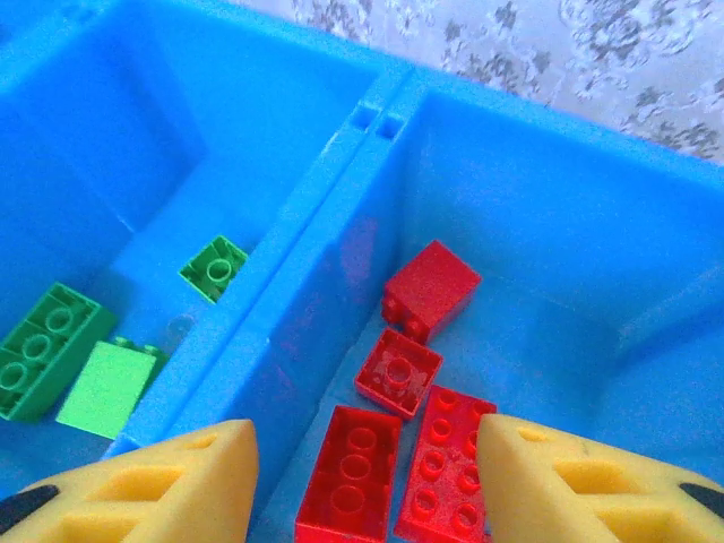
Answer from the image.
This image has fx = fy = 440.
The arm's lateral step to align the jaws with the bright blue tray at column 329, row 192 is 12 millimeters to the left.
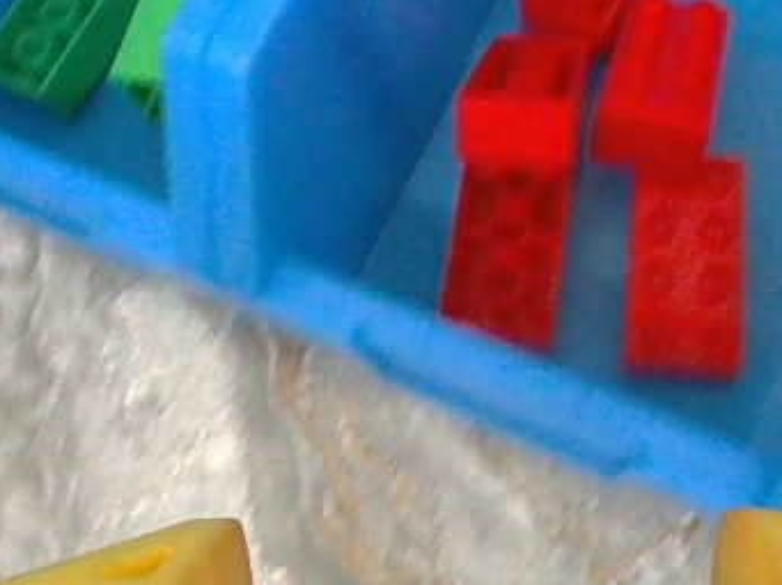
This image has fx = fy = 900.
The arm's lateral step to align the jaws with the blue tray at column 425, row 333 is 12 millimeters to the left.
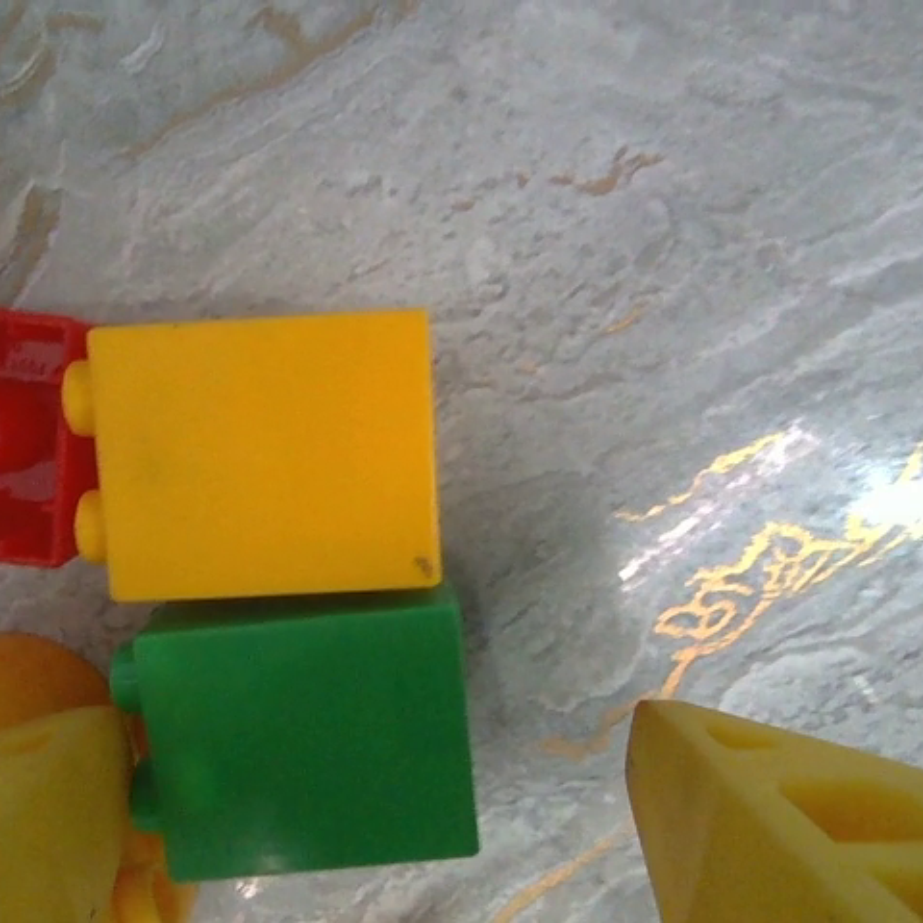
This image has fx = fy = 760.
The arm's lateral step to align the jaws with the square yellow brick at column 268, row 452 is 12 millimeters to the left.
